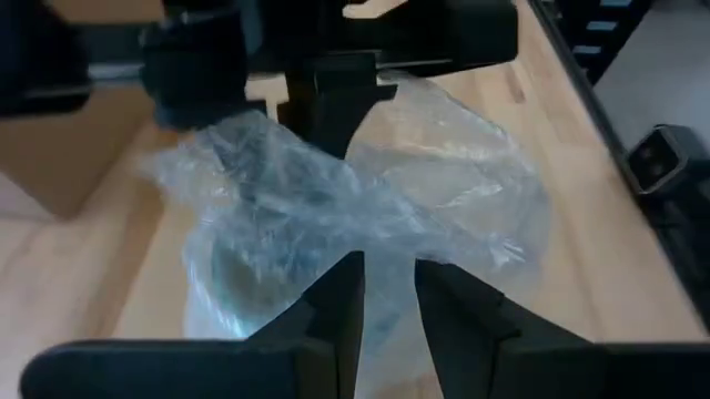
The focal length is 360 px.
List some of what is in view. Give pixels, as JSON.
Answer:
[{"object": "wrap", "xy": [334, 200]}]

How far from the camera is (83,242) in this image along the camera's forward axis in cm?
25.9

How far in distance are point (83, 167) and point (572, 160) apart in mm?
410

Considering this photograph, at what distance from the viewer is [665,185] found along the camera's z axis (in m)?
0.272

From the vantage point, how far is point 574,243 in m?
0.274

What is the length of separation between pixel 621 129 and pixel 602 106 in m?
0.036

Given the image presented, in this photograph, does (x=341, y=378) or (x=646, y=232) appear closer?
(x=341, y=378)

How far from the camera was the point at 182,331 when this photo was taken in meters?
0.224

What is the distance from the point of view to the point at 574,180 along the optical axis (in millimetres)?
311

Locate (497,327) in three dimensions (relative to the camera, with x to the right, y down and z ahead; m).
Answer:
(0.024, 0.021, 0.062)

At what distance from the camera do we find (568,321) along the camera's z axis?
23.7cm

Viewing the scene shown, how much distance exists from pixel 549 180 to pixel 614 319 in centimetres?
12.2

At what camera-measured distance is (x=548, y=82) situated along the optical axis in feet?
1.301

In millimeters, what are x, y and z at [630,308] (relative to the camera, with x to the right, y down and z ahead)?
(188, 73, 245)

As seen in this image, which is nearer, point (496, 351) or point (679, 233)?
point (496, 351)

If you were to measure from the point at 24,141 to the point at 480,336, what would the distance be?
293mm

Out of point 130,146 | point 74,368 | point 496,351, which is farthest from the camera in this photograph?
point 130,146

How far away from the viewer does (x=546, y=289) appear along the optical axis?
0.823 feet
